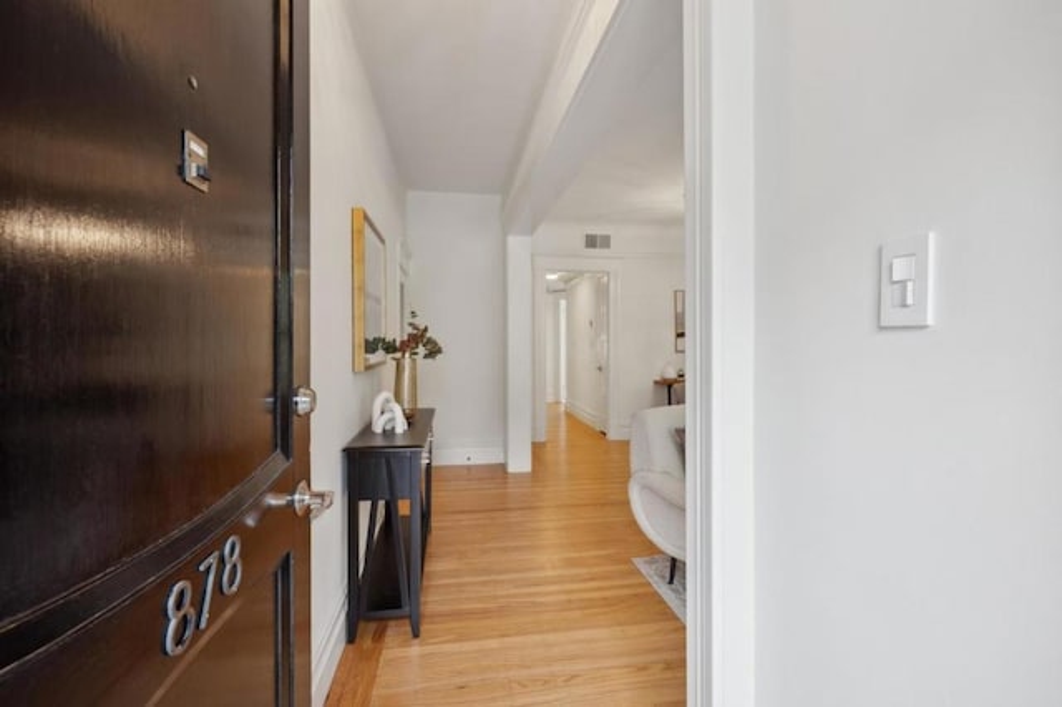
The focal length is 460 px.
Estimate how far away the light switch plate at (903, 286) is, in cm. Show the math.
Opposite edges: (907, 235), (906, 328)
Real span ≈ 11.7 cm
Span in pixels = √((907 − 906)² + (328 − 235)²) = 93 px
Distance from the camera = focal length × real span ÷ span in pixels = 460 × 11.7 ÷ 93 = 57.9 cm
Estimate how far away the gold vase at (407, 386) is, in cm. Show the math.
Opposite edges: (408, 354), (408, 419)
Real span ≈ 37.8 cm
Span in pixels = 419 − 354 = 65 px
Distance from the camera = focal length × real span ÷ span in pixels = 460 × 37.8 ÷ 65 = 267.5 cm
